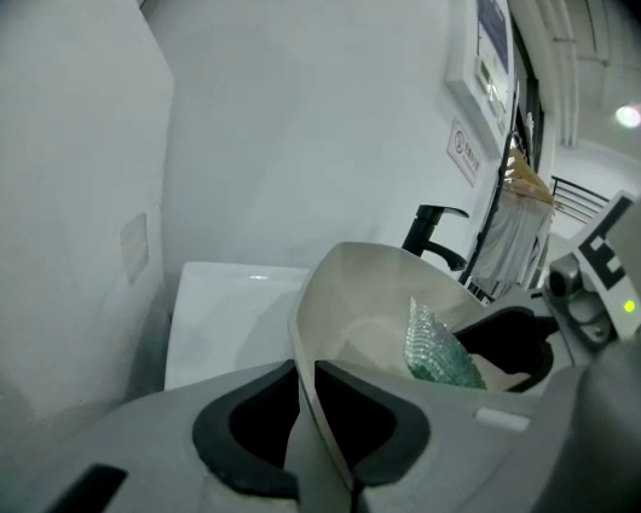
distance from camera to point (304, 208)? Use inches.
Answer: 11.4in.
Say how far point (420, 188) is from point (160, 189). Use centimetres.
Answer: 49.5cm.
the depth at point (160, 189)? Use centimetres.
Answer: 16.8cm.
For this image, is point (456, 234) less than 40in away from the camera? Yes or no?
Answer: Yes.
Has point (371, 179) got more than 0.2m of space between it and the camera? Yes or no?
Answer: Yes.
